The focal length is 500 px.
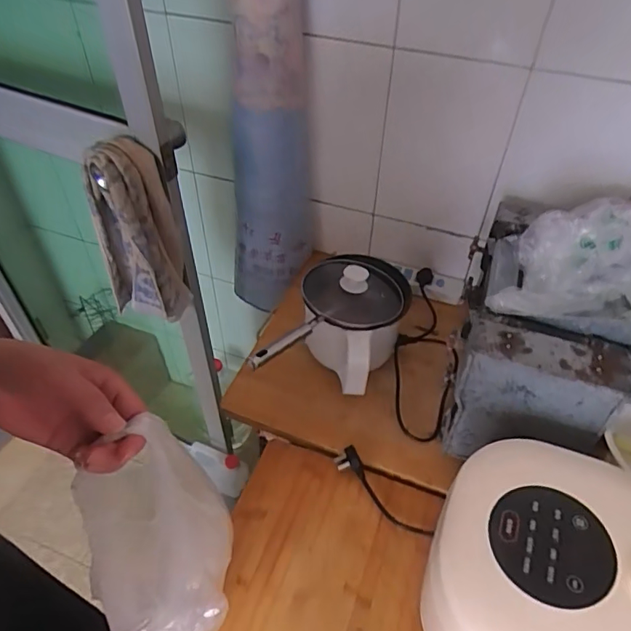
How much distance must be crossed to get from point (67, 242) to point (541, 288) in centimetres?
114.2

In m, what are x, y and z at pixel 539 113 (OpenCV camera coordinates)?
(0.345, -0.312, 0.773)

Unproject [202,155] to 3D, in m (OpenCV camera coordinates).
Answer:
(-0.207, -0.293, 0.919)

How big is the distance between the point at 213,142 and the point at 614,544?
2.643ft

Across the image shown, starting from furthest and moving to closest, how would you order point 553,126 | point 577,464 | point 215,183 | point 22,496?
point 22,496, point 215,183, point 553,126, point 577,464

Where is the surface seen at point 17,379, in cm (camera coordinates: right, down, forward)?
(-20.4, 4.4, 34.4)

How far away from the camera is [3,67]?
966 mm

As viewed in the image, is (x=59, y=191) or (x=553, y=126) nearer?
(x=553, y=126)

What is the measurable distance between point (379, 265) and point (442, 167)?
28.9 cm

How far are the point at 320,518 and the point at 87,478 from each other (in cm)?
40.2

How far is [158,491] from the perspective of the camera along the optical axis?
399 mm

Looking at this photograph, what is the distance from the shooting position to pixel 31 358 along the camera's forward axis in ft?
1.156

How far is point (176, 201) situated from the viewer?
29.55 inches

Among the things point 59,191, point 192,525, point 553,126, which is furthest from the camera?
point 59,191

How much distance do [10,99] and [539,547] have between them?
886 millimetres

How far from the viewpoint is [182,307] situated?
89.4cm

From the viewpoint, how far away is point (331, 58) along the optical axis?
0.719 metres

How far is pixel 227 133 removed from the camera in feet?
2.774

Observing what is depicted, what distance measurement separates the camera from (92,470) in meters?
0.361

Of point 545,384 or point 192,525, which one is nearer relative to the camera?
point 192,525

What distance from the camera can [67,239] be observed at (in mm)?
1274

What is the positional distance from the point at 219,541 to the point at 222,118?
2.100 ft

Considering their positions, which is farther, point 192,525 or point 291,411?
point 291,411
